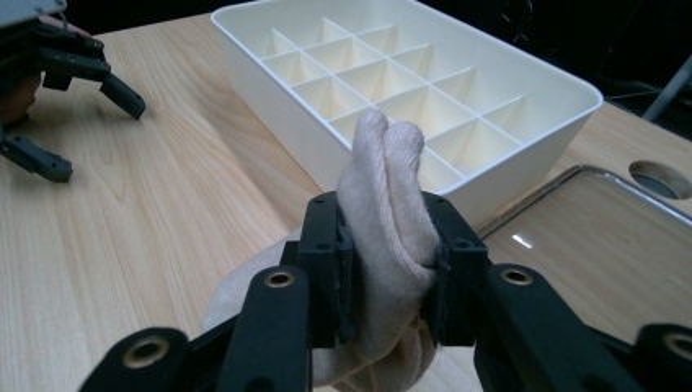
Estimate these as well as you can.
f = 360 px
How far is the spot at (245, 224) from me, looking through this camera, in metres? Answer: Maybe 0.260 m.
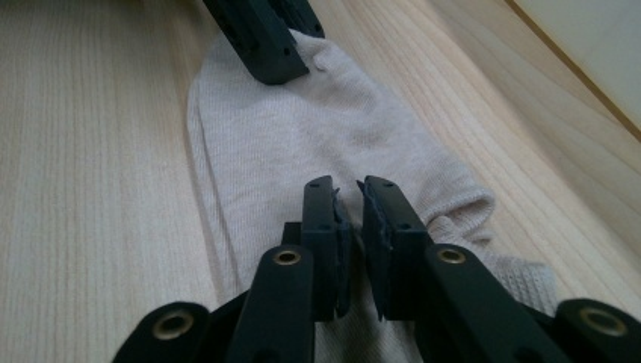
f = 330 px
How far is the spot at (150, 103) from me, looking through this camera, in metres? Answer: Maybe 0.140 m.
